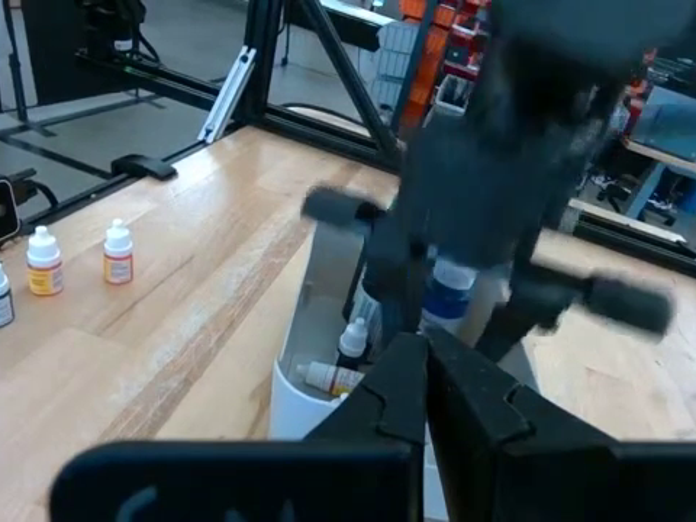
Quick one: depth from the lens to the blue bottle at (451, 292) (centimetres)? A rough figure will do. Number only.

30

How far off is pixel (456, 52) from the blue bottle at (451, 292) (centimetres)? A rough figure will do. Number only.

216

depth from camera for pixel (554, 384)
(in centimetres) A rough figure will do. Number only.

37

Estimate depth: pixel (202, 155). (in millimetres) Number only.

579

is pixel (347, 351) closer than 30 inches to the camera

yes

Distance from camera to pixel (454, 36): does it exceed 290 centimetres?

no

